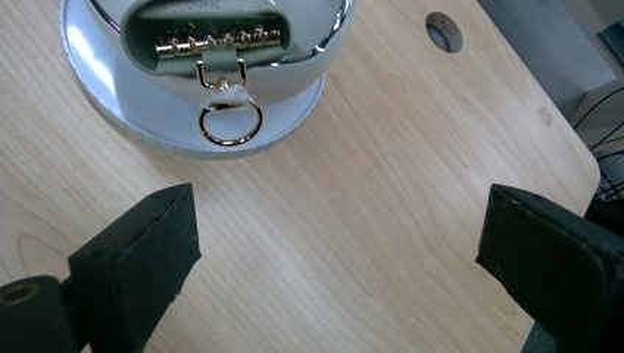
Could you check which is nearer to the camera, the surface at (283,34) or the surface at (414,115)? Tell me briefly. The closer one is the surface at (283,34).
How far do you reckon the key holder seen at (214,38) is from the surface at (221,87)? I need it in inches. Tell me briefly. approx 0.7 inches
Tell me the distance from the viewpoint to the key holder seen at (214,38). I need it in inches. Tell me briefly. The key holder seen at (214,38) sits about 4.9 inches away.
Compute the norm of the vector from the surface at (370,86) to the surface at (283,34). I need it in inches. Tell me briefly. Close to 6.2 inches.
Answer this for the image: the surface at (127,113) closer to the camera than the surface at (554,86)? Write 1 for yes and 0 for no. 1
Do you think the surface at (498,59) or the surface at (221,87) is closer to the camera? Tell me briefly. The nearer one is the surface at (221,87).
